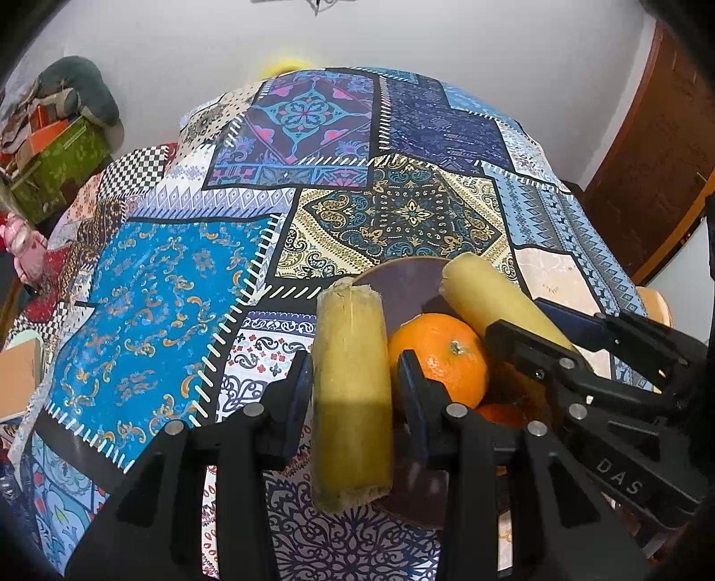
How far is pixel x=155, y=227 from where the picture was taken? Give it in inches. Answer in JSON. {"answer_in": 10.1}
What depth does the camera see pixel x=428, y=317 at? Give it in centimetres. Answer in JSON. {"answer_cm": 14.6}
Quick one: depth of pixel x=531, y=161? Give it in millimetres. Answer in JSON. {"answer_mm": 343}
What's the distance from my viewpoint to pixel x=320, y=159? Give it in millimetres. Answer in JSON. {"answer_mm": 297}
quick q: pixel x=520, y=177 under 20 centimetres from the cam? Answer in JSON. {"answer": false}
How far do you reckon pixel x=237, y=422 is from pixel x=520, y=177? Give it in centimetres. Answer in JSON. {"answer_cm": 42.3}
